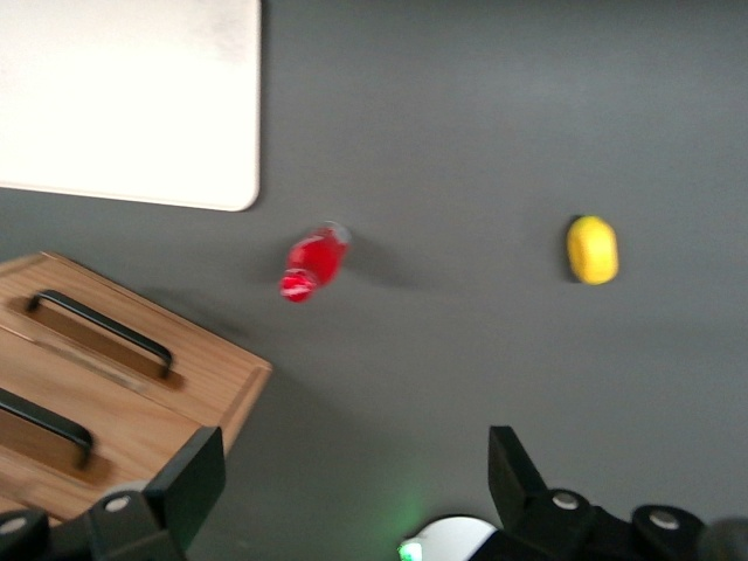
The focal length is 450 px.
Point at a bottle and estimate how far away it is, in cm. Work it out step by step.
Pixel: (316, 257)
Edges: (290, 250), (336, 273)
Span in pixels = √((336 − 290)² + (273 − 250)²) = 51 px
Actual span ≈ 5.3 cm
Distance = focal length × actual span ÷ span in pixels = 450 × 5.3 ÷ 51 = 46.8 cm
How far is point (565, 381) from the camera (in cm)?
62.8
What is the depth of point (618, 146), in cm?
52.6
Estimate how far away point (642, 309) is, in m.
0.59
